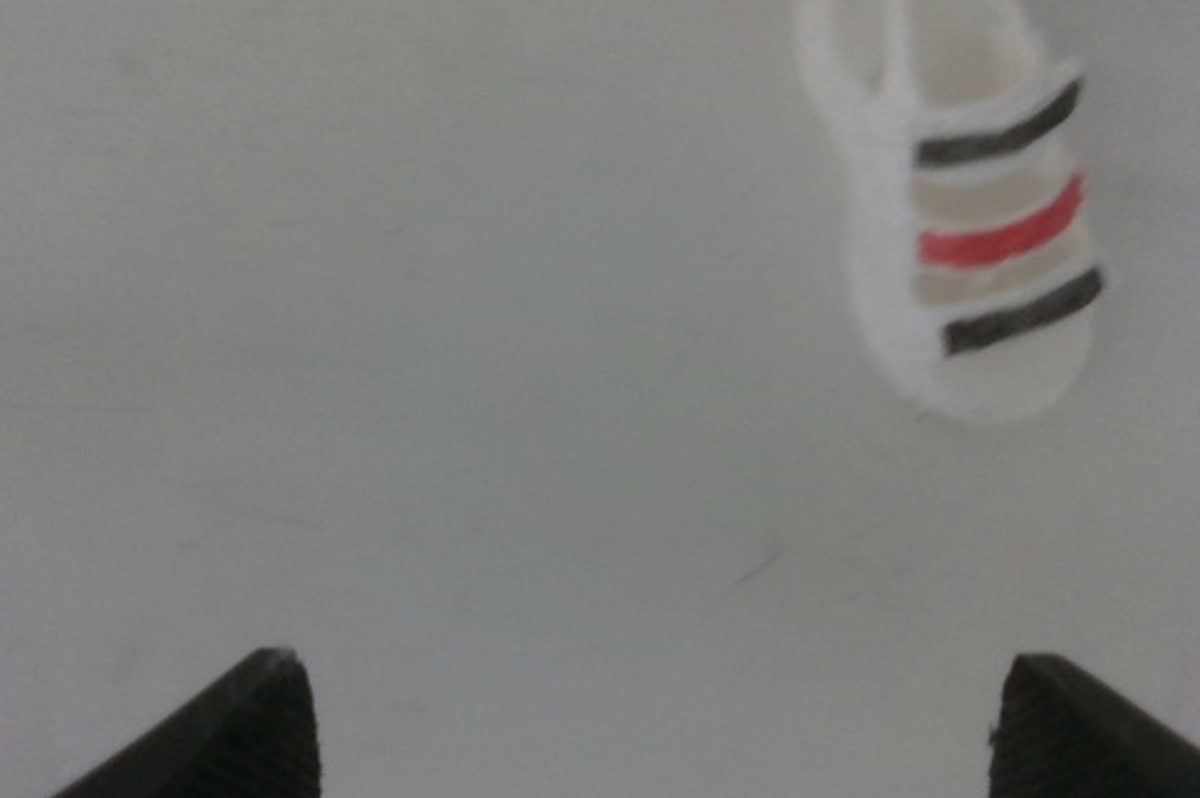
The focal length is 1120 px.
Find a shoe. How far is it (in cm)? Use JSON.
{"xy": [1002, 323], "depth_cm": 26.6}
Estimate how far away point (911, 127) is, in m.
0.255
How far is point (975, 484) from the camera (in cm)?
30.7
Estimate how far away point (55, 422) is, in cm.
29.2
